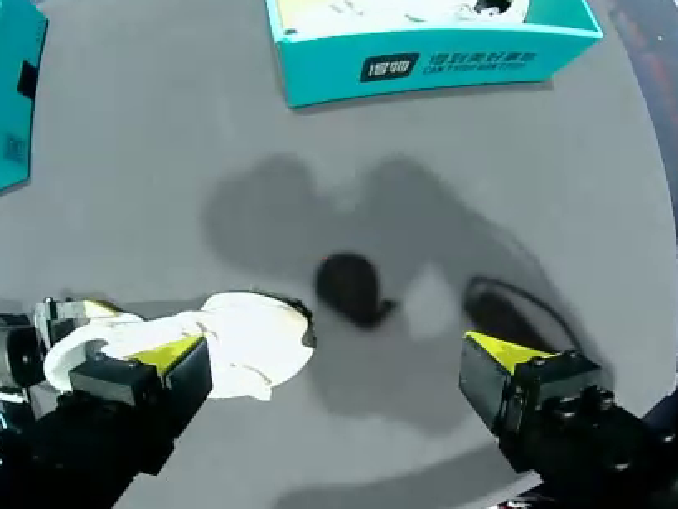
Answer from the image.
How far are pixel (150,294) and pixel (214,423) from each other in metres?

0.174

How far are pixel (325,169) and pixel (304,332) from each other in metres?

0.178

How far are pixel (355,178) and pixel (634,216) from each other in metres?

0.453

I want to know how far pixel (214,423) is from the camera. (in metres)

0.375

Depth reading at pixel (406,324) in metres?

0.388

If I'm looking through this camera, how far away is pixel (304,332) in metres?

0.363

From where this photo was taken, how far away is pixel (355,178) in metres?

0.383

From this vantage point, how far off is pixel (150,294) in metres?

0.370

